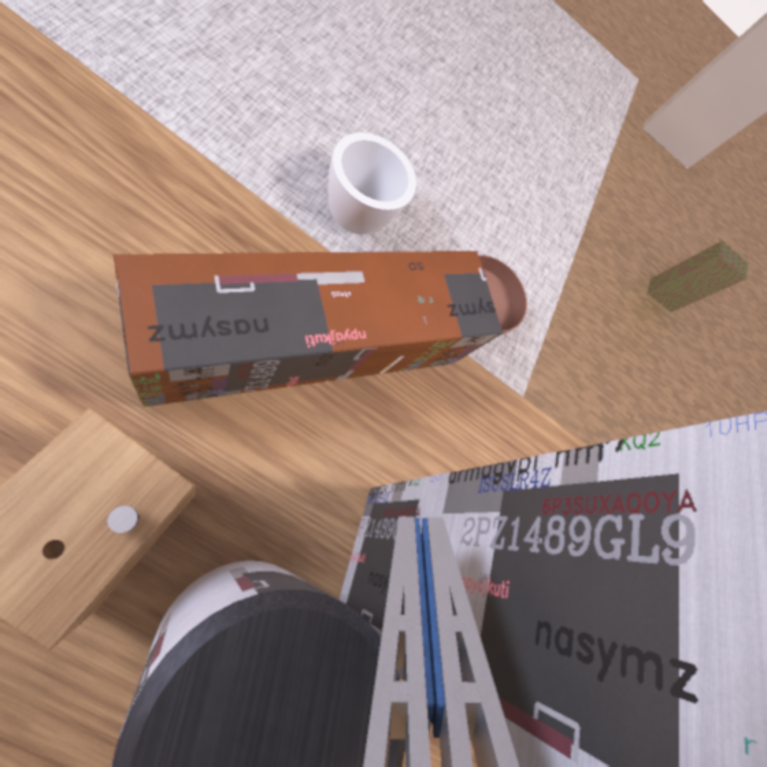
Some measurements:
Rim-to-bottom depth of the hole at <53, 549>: 0.3 inches
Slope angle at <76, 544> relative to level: 0 deg
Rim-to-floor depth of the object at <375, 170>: 1.5 inches
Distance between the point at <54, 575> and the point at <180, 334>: 3.7 inches
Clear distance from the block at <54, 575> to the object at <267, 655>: 0.9 inches
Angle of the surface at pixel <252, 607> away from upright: 46 deg
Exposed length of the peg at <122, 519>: 0.3 inches
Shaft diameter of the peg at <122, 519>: 0.3 inches
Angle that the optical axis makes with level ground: 62 deg
